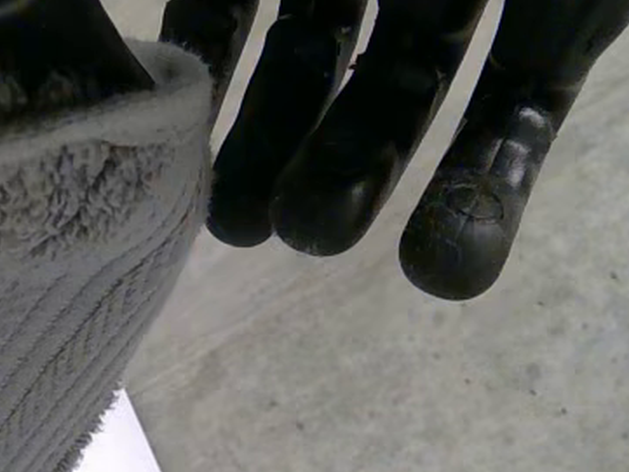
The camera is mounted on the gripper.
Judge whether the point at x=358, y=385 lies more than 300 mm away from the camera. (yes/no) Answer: Yes.
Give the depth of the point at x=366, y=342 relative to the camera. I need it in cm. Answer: 73.9 cm.
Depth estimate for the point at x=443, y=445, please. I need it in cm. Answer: 68.9 cm.
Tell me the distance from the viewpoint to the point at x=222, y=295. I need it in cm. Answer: 79.6 cm.
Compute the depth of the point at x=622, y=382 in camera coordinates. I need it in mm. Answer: 669 mm.
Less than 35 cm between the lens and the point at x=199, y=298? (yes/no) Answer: No.
